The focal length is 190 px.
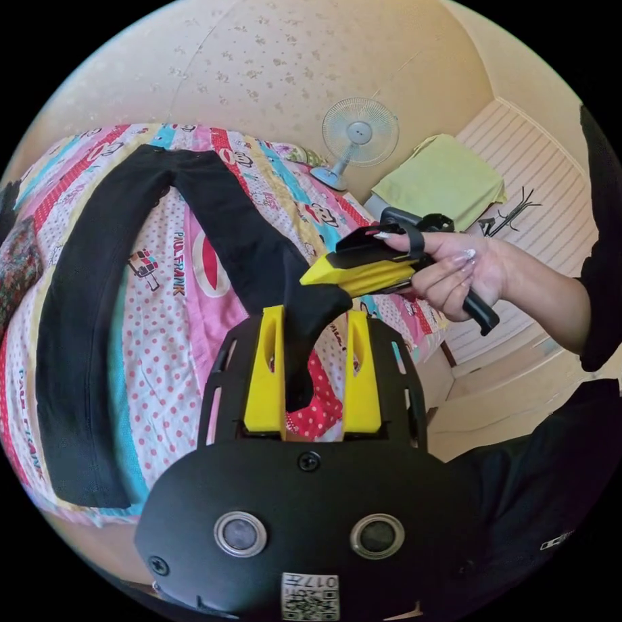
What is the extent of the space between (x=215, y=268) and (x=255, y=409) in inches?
15.07

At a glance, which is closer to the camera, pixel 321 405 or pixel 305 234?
pixel 321 405

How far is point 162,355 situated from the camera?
0.24 metres

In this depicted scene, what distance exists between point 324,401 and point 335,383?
0.154ft

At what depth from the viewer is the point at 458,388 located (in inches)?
69.98

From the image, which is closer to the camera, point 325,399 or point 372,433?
point 372,433

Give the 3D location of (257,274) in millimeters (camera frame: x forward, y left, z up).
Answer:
(405, 116, 80)

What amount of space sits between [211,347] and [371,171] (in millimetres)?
2359

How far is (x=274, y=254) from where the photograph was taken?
44.5 centimetres

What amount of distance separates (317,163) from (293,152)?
0.746ft

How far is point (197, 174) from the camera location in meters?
0.47

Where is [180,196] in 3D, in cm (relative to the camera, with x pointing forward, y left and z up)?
(42.4, 38.2, 33.4)

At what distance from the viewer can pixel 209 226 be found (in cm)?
41.9

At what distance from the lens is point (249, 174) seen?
0.70m

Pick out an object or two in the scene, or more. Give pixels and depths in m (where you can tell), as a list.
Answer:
- fan (359, 134)
- bedspread (159, 361): 0.230 m

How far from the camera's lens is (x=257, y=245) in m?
0.44

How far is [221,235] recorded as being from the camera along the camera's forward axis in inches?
16.59

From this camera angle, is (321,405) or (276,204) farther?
(276,204)
